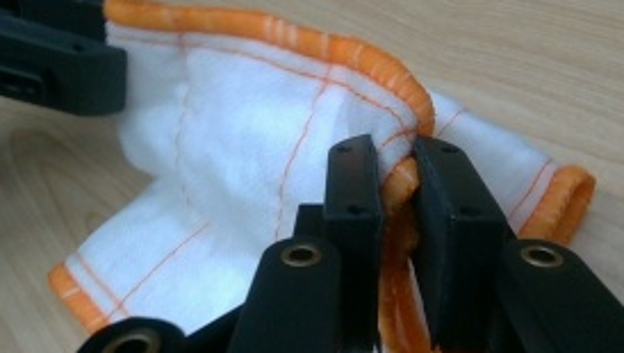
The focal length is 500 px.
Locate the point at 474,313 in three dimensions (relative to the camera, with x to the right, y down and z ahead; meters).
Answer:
(0.025, 0.021, 0.076)

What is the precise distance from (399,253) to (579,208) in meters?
0.076

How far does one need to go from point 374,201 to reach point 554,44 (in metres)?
0.148

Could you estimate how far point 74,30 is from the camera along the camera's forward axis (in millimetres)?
166

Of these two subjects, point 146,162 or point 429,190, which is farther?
point 146,162

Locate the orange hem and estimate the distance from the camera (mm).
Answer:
[411,89], 96 mm

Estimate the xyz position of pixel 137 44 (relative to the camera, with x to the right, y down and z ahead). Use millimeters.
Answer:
(-47, -36, 135)

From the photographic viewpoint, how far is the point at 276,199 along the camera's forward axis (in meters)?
0.109

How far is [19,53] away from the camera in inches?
5.53

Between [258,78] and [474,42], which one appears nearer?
[258,78]

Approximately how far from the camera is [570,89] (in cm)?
17.1

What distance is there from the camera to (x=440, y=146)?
0.309ft

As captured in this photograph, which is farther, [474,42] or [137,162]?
[474,42]

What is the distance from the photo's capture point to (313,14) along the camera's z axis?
0.789 ft

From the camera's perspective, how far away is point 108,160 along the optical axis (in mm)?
229

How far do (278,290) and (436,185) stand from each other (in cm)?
3.4

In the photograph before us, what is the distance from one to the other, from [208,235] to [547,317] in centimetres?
11.9

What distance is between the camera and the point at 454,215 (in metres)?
0.073
